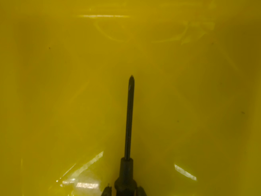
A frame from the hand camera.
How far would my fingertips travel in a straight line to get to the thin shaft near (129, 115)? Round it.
0.05 m.
